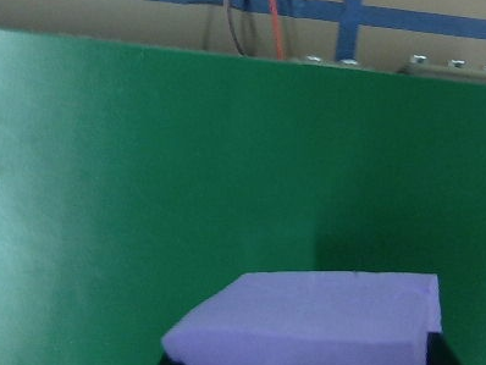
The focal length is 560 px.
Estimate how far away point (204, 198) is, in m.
0.219
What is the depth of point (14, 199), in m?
0.221
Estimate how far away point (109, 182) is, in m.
0.220
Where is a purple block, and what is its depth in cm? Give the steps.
Position in the image: (304, 359)
Opposite edges: (176, 361), (425, 361)
Size in the image = 425 − 176 = 249 px
Physical size ≈ 5.8 cm
Distance = focal length × physical size / size in the image = 560 × 5.8 / 249 = 13.0 cm
